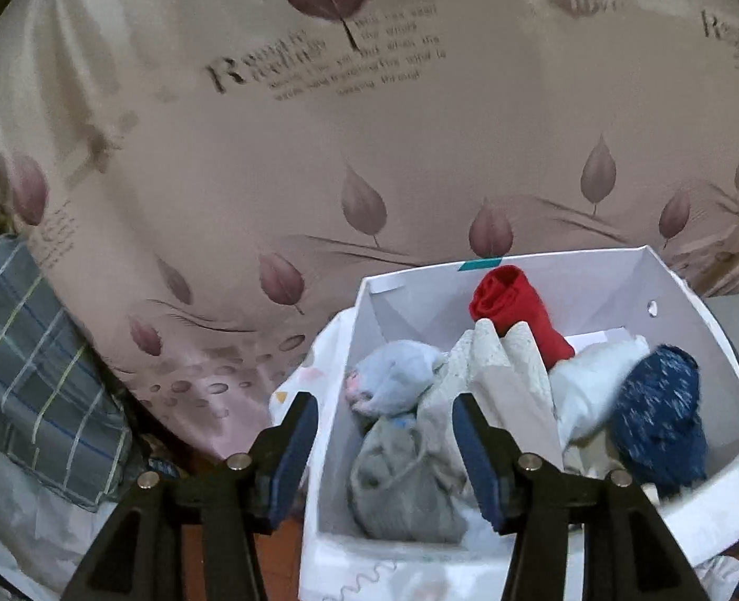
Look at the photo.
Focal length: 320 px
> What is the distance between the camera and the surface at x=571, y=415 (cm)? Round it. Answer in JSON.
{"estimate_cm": 15}
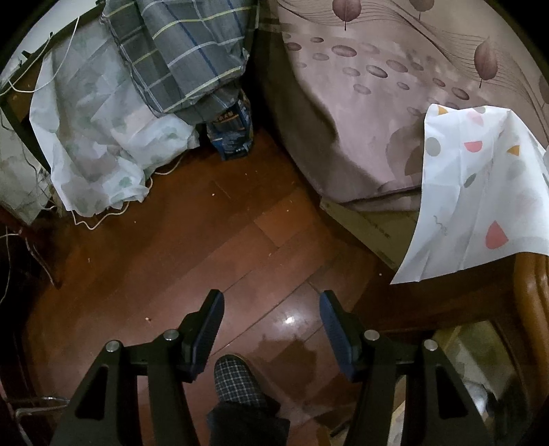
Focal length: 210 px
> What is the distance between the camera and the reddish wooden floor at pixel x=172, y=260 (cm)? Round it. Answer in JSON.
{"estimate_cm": 57}
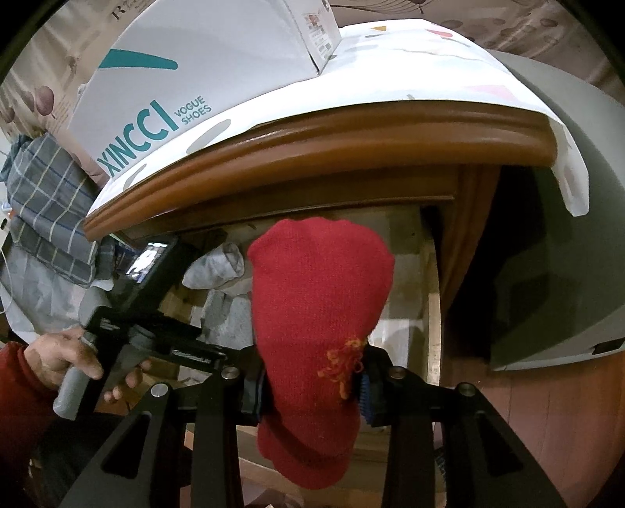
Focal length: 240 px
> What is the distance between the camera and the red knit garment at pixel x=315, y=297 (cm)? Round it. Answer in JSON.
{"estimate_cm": 8}
